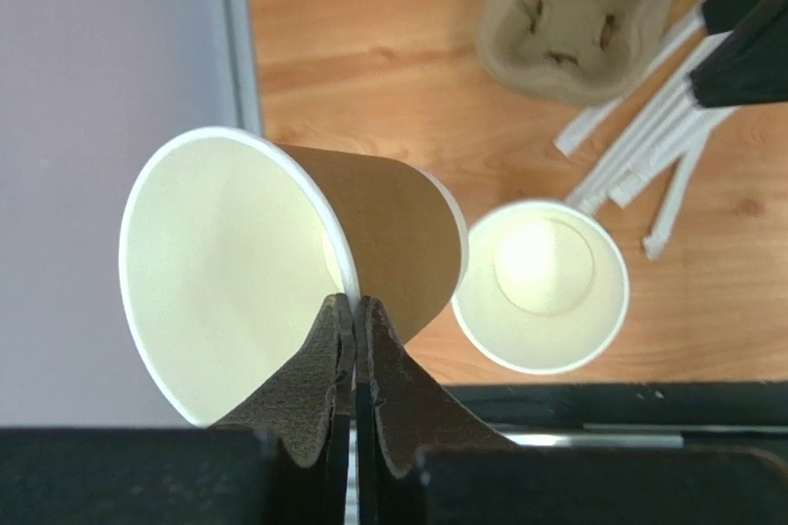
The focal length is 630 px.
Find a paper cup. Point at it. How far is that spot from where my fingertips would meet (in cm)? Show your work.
Where the fingertips would meet: at (356, 312), depth ≈ 14.9 cm
Paper cup: at (543, 289), depth ≈ 32.8 cm
Forward = object depth - fingertip depth = 32.8 - 14.9 = 17.9 cm
Right of the fingertips ≈ 9.6 cm
Down from the fingertips ≈ 1.1 cm
Total distance = √(forward² + right² + down²) = √(17.9² + 9.6² + 1.1²) = 20.3 cm
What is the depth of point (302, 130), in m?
0.514
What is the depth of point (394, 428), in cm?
7.4
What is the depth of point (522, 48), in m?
0.417
